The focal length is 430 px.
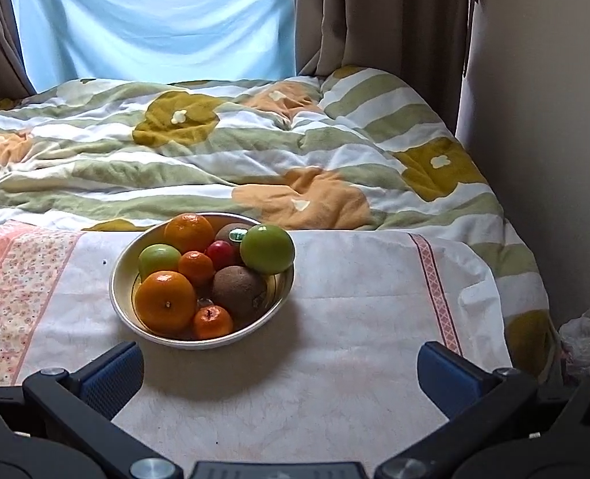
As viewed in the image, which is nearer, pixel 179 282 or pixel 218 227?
pixel 179 282

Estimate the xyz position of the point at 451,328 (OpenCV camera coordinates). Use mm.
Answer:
(170, 95, 437)

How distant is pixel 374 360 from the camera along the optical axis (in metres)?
0.408

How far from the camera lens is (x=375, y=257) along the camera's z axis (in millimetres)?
520

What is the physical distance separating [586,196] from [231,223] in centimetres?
80.0

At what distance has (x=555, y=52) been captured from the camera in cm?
85.9

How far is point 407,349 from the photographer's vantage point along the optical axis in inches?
16.47

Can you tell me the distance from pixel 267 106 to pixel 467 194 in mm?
638

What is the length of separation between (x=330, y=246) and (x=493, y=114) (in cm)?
99.9

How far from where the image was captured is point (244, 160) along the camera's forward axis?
0.980 metres

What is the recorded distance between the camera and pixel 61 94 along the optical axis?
1.332 metres

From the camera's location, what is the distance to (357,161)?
3.168 ft

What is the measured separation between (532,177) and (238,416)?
1026 mm

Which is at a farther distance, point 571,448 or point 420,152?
point 420,152

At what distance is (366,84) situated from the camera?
120.7cm

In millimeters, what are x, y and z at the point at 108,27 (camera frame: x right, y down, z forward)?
(-729, -847, 1437)

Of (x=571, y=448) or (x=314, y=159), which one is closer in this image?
(x=571, y=448)
